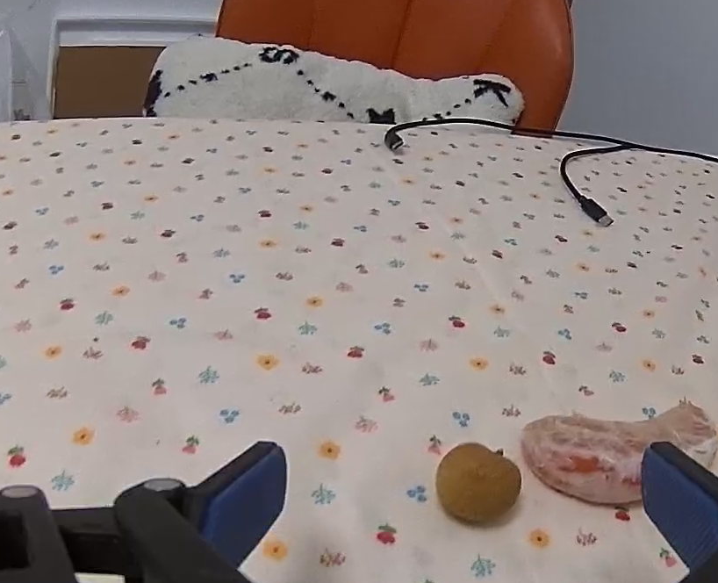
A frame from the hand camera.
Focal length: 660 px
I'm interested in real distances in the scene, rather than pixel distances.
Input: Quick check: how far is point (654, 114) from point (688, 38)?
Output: It comes to 203 mm.
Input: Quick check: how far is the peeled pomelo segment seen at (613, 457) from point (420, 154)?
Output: It comes to 290 mm.
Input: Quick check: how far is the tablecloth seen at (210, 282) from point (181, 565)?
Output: It comes to 226 mm.
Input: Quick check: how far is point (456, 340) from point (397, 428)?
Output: It comes to 64 mm.
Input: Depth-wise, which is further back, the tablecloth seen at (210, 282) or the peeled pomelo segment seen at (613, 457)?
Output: My answer is the tablecloth.
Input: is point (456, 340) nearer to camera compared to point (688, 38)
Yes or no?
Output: yes
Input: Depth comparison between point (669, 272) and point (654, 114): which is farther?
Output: Looks like point (654, 114).
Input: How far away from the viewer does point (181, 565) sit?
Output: Roughly 77 mm.
